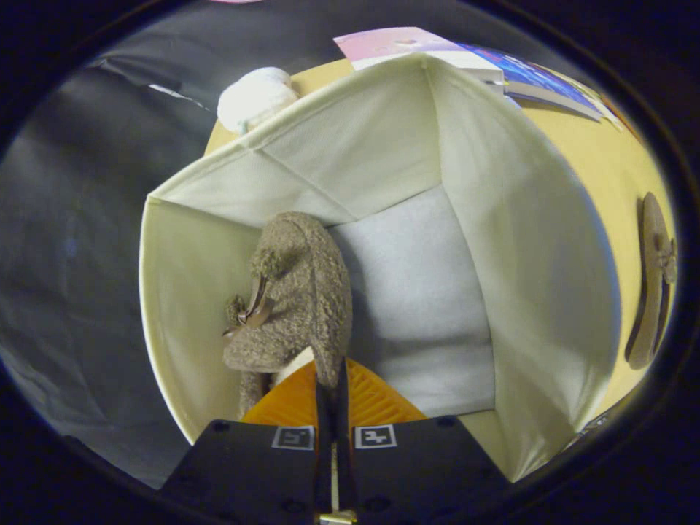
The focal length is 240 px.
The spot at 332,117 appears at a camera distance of 10 centimeters.
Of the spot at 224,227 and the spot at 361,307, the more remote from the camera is the spot at 361,307.
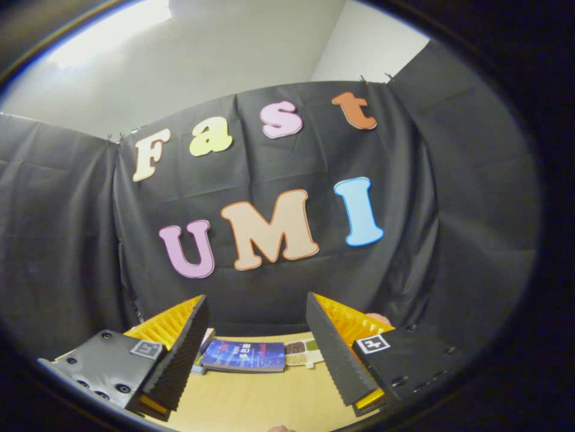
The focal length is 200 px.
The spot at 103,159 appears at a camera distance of 75 centimeters.
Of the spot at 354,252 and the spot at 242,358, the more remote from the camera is the spot at 354,252.
